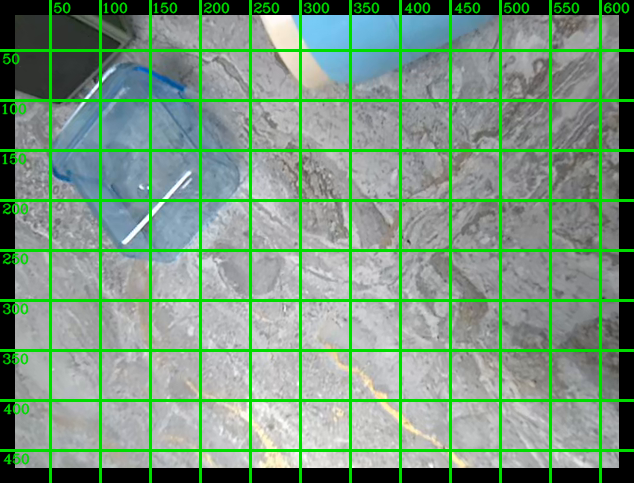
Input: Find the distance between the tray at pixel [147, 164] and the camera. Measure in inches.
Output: 9.6
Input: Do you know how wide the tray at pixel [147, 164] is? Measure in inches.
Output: 2.9
